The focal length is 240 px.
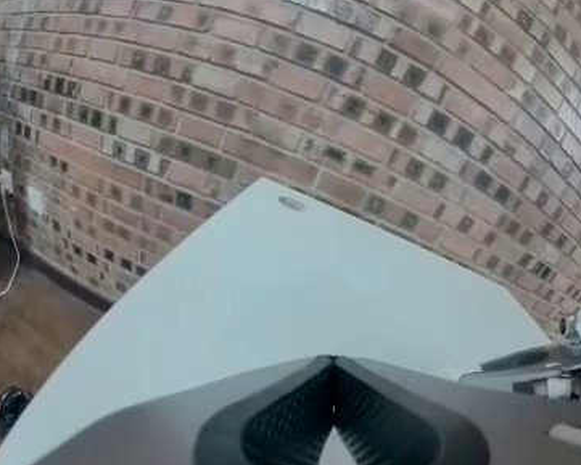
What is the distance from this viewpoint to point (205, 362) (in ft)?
0.515

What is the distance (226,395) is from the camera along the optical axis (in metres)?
0.071

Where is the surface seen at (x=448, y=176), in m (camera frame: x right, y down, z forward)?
(0.377, -0.140, 0.502)

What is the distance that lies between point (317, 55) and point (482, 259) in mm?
696

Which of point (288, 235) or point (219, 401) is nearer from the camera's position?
point (219, 401)

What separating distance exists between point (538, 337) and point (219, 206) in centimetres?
85.8

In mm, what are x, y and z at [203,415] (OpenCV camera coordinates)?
(-26, 51, 58)

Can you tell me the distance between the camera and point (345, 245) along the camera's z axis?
412mm

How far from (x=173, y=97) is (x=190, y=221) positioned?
1.041 feet

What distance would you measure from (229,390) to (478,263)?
30.05 inches

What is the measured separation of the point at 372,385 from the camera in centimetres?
7.2

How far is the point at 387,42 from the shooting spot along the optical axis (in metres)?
0.409

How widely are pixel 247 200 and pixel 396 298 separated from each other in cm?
29.1

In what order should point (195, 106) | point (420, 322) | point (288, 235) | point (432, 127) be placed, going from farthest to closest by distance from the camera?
point (195, 106)
point (432, 127)
point (288, 235)
point (420, 322)

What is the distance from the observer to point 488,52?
14.32 inches

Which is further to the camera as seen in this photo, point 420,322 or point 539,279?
point 539,279

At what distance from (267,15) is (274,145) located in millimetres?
291

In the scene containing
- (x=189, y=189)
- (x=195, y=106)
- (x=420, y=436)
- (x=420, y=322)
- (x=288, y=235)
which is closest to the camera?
(x=420, y=436)

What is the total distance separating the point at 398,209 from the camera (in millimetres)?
557

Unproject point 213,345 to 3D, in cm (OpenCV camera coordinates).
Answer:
(-6.0, 8.4, 17.1)

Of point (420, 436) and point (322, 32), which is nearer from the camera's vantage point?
point (420, 436)

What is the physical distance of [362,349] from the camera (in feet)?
0.707

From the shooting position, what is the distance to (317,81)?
1.537 feet
